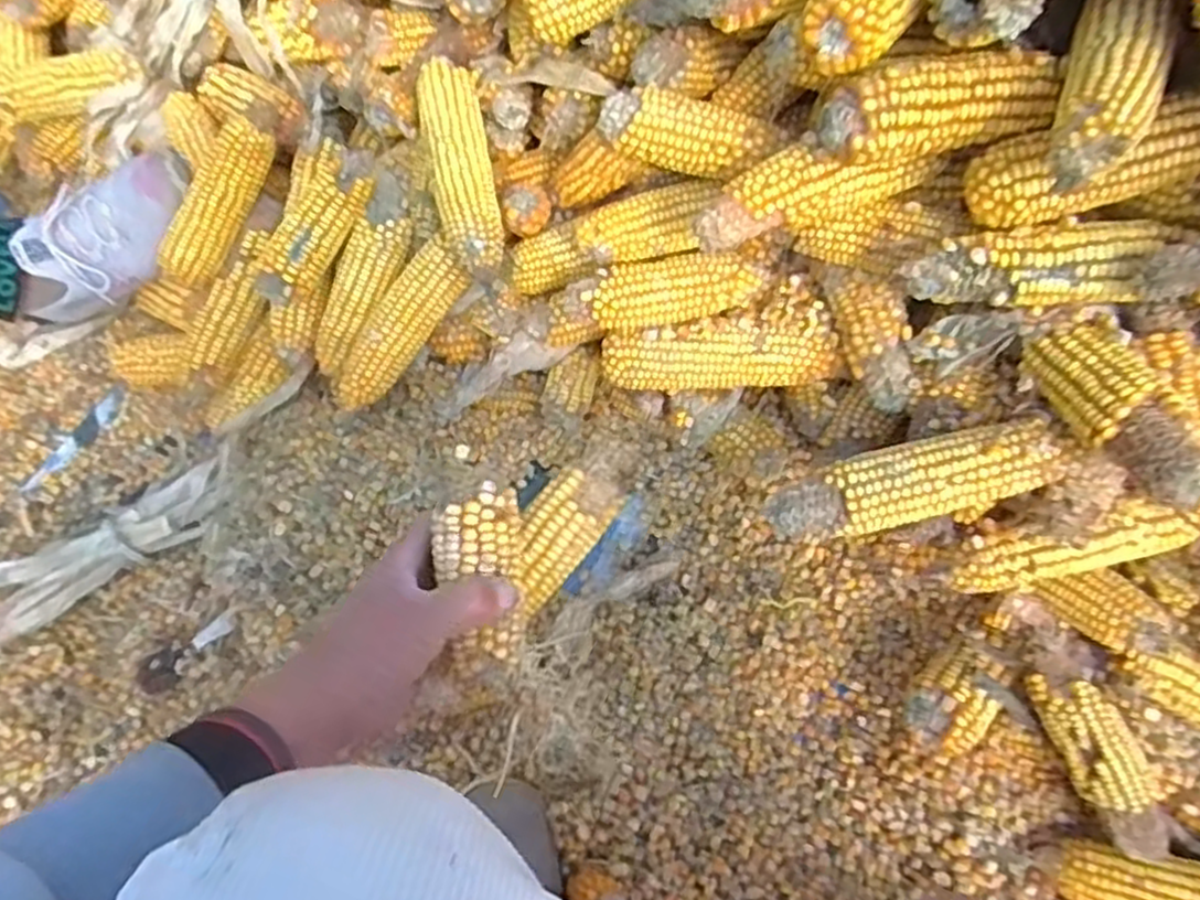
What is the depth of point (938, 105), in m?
0.449
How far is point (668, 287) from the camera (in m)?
0.585
